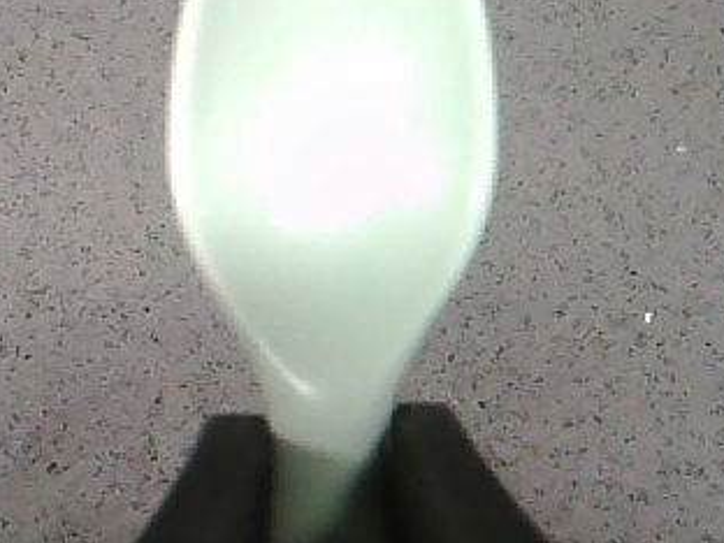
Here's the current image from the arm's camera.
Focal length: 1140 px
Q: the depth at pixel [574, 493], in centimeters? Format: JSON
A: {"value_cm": 40.3}
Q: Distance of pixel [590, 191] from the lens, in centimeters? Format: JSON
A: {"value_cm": 44.2}
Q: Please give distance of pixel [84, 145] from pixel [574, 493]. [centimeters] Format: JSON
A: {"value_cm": 21.5}
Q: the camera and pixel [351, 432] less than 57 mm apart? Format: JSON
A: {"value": false}
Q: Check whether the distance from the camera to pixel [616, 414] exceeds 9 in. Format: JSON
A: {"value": true}
